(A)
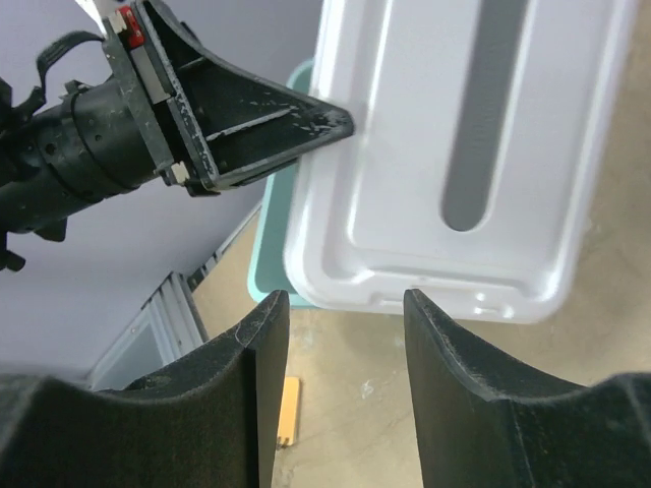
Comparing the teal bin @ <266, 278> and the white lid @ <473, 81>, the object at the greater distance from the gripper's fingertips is the teal bin.
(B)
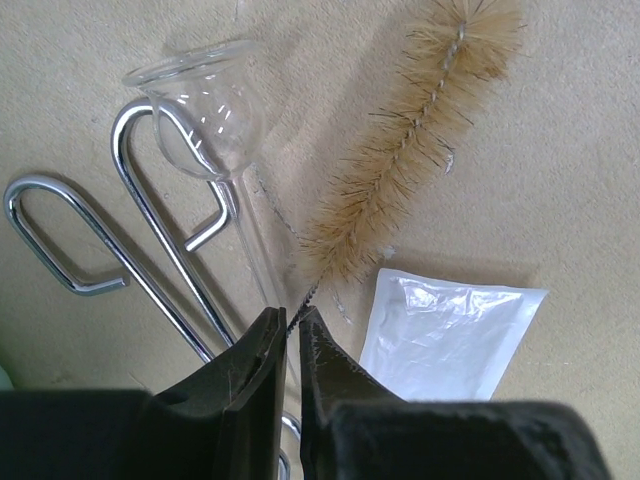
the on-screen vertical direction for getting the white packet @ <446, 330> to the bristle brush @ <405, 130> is up
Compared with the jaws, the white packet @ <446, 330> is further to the right in the image.
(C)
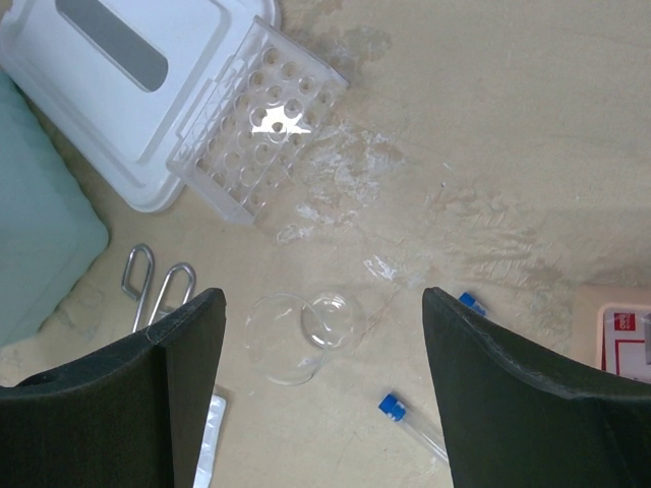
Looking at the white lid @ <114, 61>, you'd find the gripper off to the right in this shot.
